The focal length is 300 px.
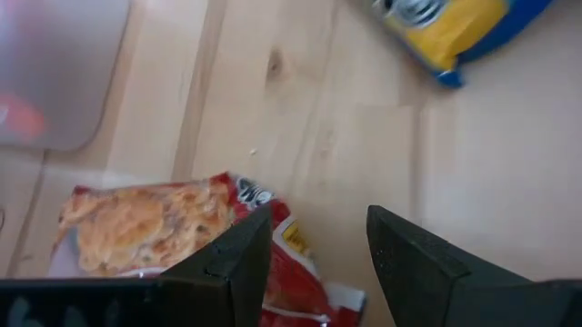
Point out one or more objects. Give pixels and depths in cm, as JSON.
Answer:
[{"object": "blue-and-yellow packet", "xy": [451, 26], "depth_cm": 10.8}, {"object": "red packet", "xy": [182, 241], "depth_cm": 11.7}]

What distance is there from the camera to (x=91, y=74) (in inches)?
6.55

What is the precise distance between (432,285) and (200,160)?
120 mm

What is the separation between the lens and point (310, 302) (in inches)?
4.11

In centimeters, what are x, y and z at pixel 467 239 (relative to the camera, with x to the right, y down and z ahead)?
(6.8, 2.8, 11.4)

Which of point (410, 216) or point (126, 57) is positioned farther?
point (126, 57)

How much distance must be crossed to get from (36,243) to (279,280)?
15.5 centimetres

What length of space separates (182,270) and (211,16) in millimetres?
155

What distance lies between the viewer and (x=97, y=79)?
0.17 metres

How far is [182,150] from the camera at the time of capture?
155 mm

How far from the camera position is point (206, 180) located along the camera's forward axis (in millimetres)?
133

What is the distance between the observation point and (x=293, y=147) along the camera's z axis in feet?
0.46

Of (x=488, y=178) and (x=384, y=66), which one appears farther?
(x=384, y=66)

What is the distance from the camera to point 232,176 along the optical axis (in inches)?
5.23

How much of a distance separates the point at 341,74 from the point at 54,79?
143 millimetres

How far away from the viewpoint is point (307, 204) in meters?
0.13

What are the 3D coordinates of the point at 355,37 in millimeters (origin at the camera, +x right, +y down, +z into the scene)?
(30, -63, 143)
